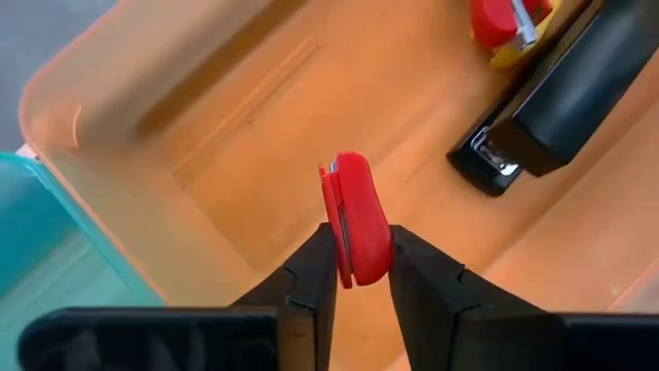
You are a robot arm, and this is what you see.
Actual length of the small red staple remover, please.
The span of the small red staple remover along its longest direction is 3.9 centimetres.
For my lab report, what is the width of the small red staple remover?
Measured across, the small red staple remover comes to 1.5 centimetres.
i need the depth for the small red staple remover
The camera's distance to the small red staple remover comes out to 9.4 centimetres.
Depth to the black stapler, please.
The camera's distance to the black stapler comes out to 12.1 centimetres.
